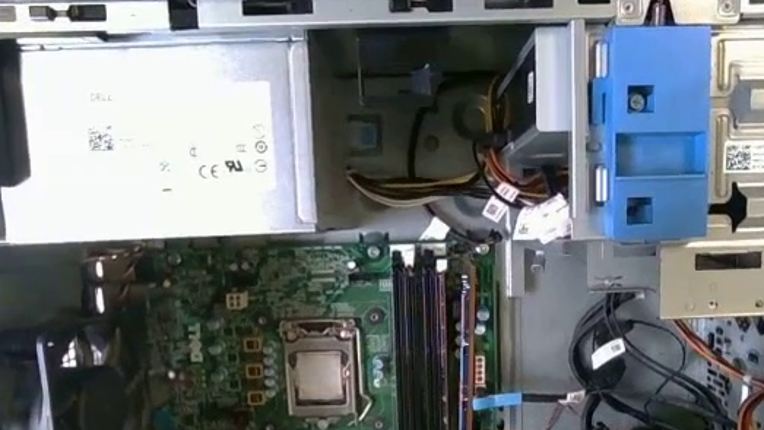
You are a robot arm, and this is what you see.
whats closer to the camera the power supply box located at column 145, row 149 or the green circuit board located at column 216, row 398 The power supply box
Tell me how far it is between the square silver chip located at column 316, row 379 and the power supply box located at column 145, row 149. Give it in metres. 0.197 m
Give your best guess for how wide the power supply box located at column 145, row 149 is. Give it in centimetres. 7.6 cm
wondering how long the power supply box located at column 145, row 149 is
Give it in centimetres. 11.4 cm
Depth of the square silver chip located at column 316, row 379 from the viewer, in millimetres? 389 mm
